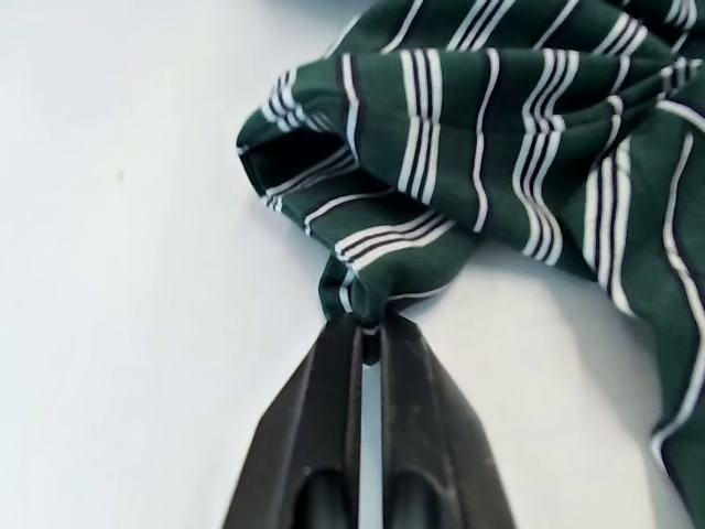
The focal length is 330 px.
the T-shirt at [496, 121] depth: 103 mm
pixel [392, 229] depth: 99 mm
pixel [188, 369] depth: 105 mm
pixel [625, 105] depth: 106 mm
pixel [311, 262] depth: 119 mm
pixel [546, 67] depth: 101 mm
